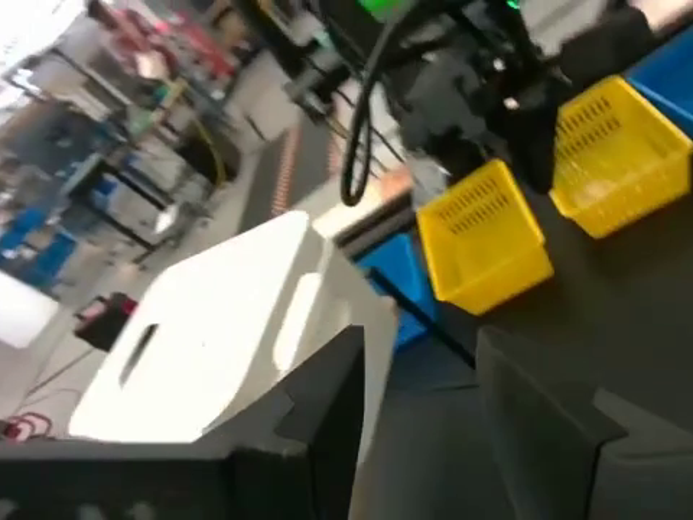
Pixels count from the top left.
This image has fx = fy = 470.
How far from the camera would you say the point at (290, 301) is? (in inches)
10.8 in.
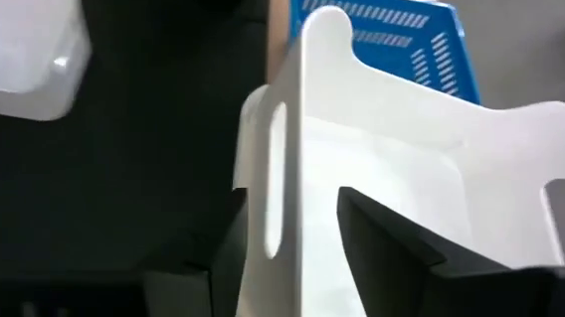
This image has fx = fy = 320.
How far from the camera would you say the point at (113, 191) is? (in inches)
14.3 in.
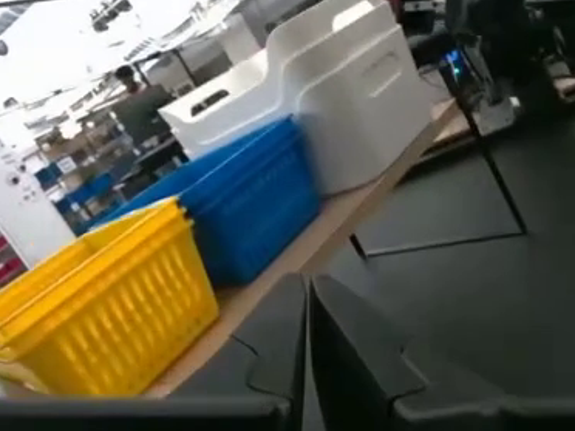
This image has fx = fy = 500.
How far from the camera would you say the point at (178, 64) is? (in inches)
175.4 in.
